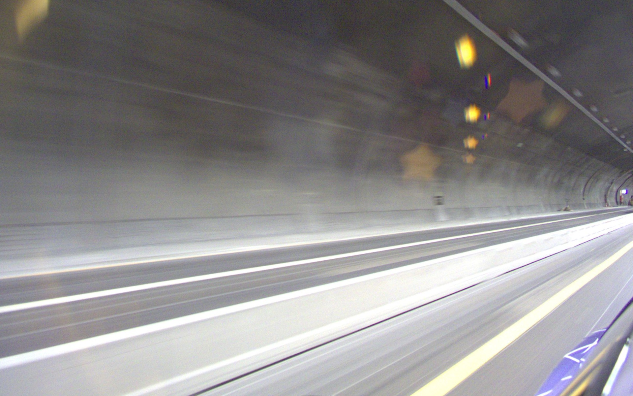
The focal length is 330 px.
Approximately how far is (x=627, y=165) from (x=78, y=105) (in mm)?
70297

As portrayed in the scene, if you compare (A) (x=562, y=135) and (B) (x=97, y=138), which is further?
(A) (x=562, y=135)

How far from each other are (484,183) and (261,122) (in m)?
18.5

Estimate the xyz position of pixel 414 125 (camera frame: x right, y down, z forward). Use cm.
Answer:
(477, -310, 1534)

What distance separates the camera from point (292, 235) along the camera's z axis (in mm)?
11338

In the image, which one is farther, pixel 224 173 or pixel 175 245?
pixel 224 173

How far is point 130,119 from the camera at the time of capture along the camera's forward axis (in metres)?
8.45

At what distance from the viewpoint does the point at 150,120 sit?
8739 mm

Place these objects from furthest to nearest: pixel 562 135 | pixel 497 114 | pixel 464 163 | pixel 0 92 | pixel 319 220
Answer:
pixel 562 135, pixel 464 163, pixel 497 114, pixel 319 220, pixel 0 92

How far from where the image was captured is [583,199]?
43.1 meters

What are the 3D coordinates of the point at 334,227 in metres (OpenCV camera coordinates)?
(0.89, 1.29, 13.27)

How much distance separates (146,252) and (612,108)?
1237 inches

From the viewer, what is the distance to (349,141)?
13.6 m

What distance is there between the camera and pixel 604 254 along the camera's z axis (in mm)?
8545

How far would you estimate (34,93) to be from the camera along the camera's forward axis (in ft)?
23.5

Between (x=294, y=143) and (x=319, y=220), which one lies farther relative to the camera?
(x=319, y=220)

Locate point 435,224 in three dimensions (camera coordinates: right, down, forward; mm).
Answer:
(6189, 1448, 16492)

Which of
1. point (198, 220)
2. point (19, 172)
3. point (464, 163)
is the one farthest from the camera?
point (464, 163)

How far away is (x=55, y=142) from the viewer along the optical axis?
301 inches

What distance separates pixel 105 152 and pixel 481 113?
17463mm

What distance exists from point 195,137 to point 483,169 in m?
19.8

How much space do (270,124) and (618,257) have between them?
10.1 metres

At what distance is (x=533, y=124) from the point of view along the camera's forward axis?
21970mm
